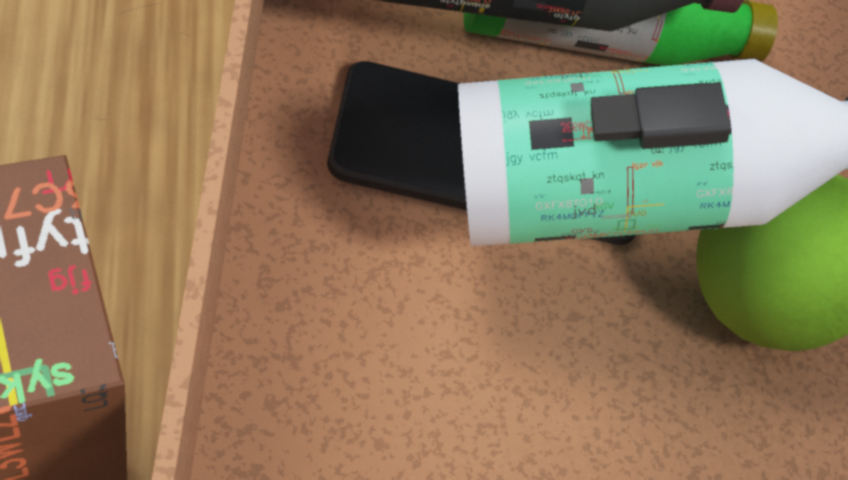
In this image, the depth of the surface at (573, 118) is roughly 40.0 cm.
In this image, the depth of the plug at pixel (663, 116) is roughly 38.4 cm.
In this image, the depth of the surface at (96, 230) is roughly 45.5 cm.
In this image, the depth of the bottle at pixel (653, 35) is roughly 53.9 cm.
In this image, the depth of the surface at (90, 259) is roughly 25.9 cm.
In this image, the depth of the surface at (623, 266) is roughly 49.8 cm.
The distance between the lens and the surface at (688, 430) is 45.8 cm.
